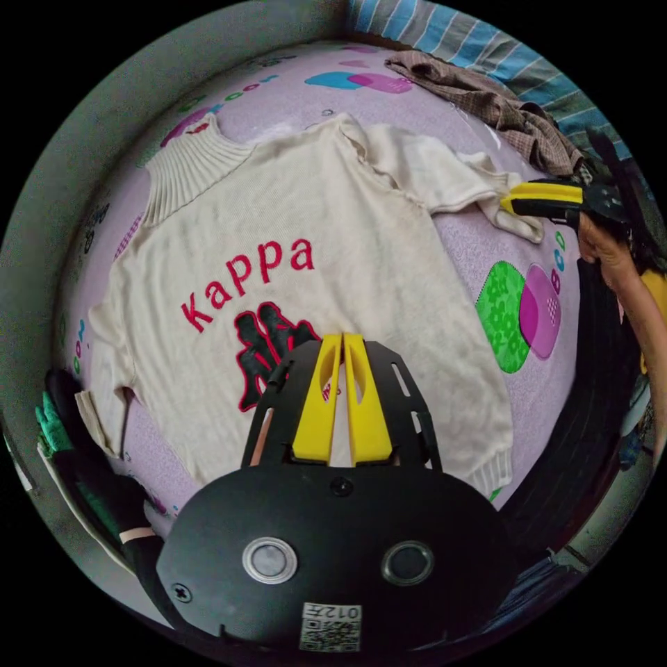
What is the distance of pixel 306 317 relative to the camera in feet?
0.51

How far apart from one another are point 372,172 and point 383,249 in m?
0.09

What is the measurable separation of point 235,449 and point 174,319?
5.66 inches

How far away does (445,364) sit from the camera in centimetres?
15.8

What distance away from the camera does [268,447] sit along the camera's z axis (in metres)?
0.06

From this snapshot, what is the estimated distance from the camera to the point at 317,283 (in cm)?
15.6

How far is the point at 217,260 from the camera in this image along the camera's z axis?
153mm

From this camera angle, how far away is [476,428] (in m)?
0.16

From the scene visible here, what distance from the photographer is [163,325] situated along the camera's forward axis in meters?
0.15

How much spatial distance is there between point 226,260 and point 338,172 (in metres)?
0.14

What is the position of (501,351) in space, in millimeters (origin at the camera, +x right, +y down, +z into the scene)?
(179, 14, 166)

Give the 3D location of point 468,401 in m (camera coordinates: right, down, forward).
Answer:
(0.130, 0.062, 0.160)

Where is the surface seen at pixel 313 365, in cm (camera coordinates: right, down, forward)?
(-1.2, 1.4, 9.6)

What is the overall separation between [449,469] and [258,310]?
0.834 feet

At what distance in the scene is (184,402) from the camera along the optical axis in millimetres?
159

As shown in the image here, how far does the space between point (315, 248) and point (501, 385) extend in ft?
0.76

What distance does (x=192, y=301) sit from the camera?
154mm

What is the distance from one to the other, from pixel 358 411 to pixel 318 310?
0.326 ft
